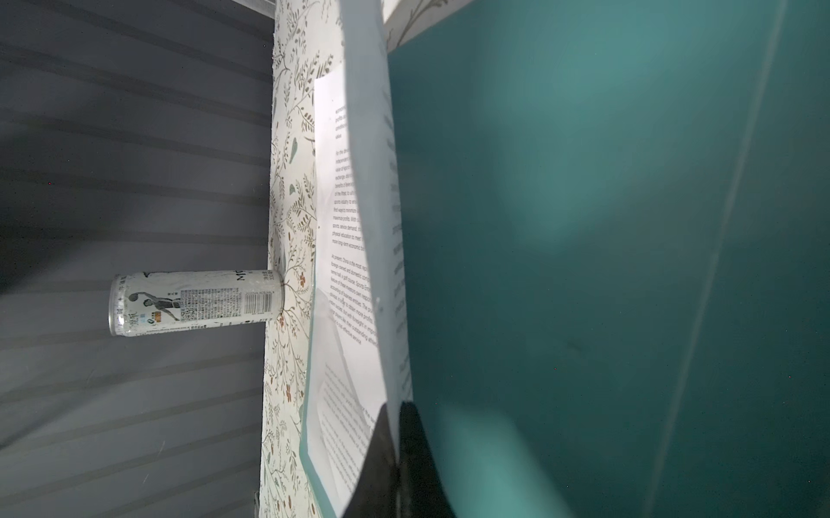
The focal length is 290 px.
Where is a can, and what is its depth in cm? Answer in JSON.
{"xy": [157, 301], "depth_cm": 27.0}
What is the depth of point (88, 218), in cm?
34.1
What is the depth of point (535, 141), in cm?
9.1
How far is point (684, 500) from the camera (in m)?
0.063
